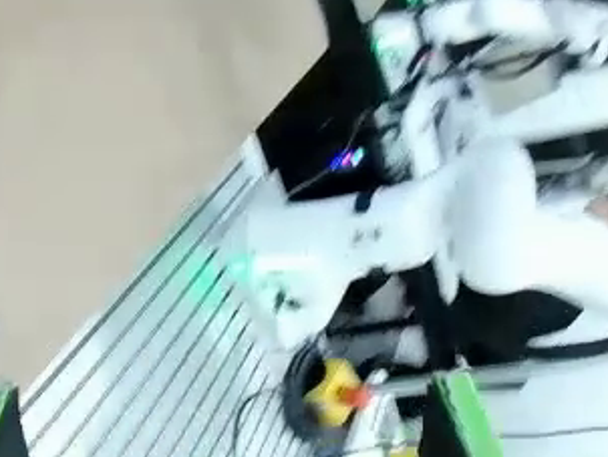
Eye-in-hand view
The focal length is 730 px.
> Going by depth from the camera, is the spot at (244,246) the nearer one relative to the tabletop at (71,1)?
Nope.
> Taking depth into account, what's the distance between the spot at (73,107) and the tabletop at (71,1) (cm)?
8.3 centimeters.
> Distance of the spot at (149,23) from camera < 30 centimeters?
Nope.
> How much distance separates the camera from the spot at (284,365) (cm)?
105.8 centimeters.
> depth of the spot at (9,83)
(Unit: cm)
41.6 centimeters.
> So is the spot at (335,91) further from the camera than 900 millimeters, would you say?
Yep.
